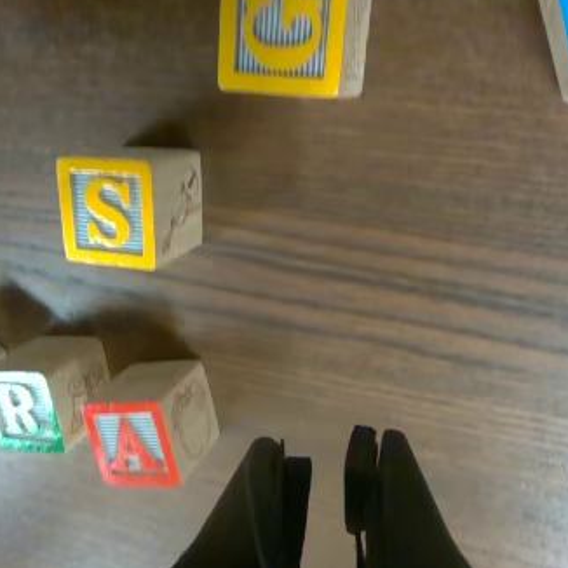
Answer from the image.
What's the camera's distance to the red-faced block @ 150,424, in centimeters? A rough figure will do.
17 centimeters from the camera.
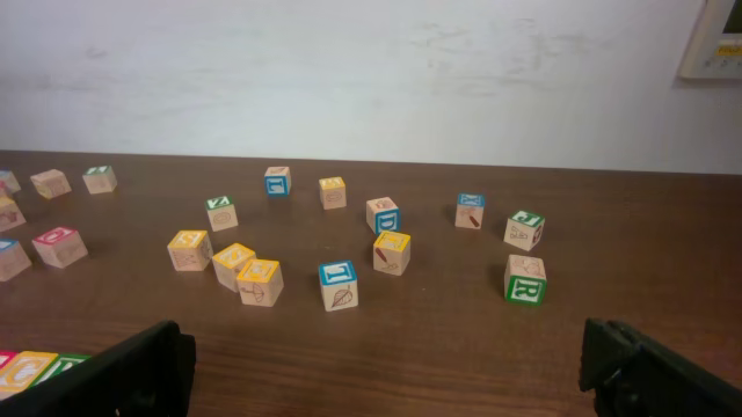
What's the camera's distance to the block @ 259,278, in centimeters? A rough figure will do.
33 centimeters from the camera.
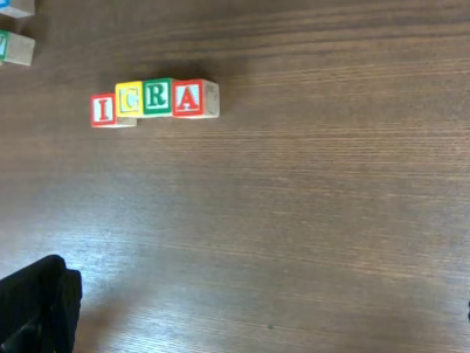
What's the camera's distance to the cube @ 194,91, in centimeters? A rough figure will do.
32 centimeters from the camera.
